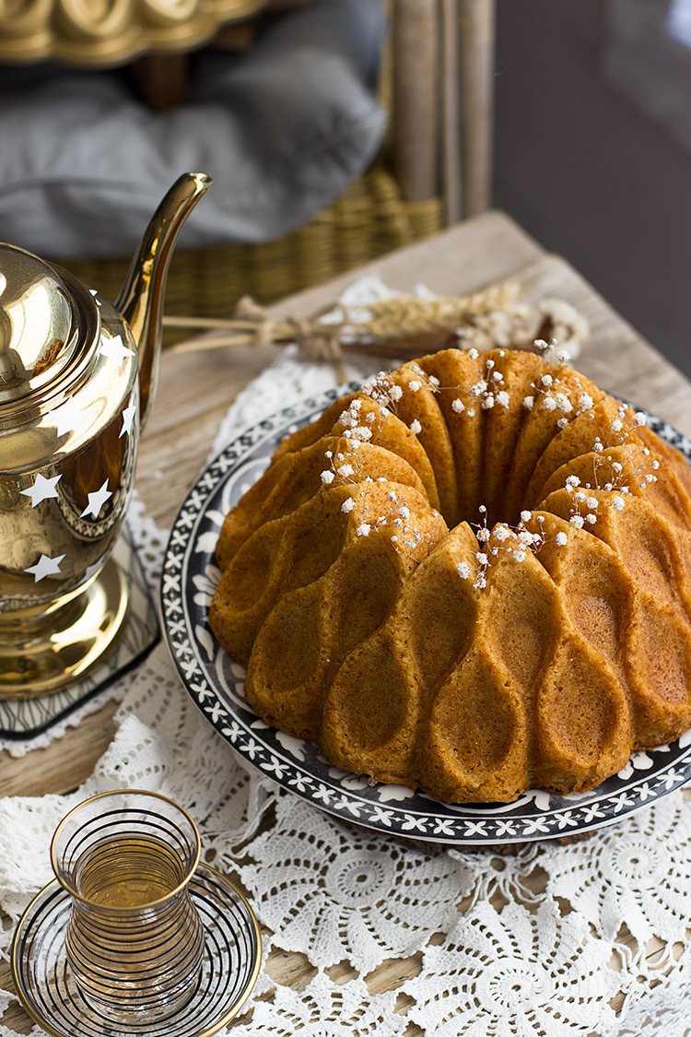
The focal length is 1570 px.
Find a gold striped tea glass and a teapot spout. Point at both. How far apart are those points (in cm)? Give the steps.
Gold striped tea glass: pixel (130, 902), depth ≈ 60.3 cm
Teapot spout: pixel (155, 279), depth ≈ 68.4 cm
Difference across the image ≈ 25.2 cm
Depth difference = 68.4 - 60.3 = 8.1 cm
Total distance = √(difference across the image² + depth difference²) = √(25.2² + 8.1²) = 26.5 cm
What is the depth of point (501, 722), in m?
0.611
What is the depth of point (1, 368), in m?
0.592
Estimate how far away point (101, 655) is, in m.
0.709
